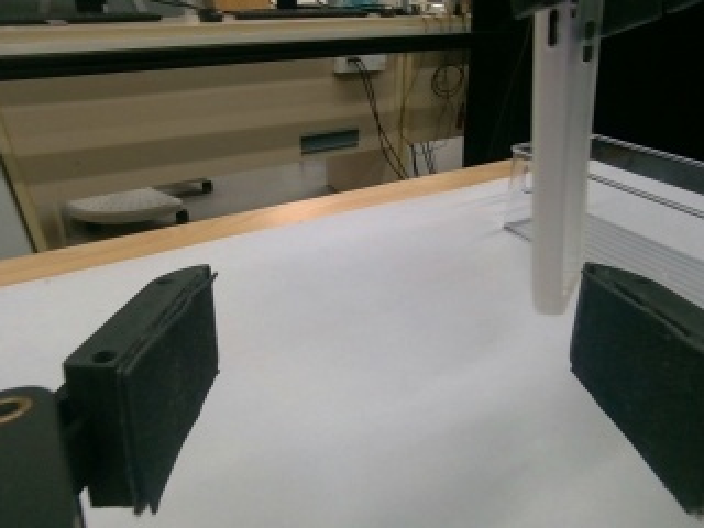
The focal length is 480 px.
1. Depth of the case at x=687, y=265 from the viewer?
I'd say 36.8 centimeters.
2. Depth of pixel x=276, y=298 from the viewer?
I'd say 33.5 centimeters.
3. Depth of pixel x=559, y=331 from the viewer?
I'd say 30.1 centimeters.
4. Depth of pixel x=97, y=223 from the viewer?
I'd say 176.5 centimeters.
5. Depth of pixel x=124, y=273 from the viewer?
I'd say 36.4 centimeters.
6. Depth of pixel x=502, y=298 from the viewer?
I'd say 33.4 centimeters.
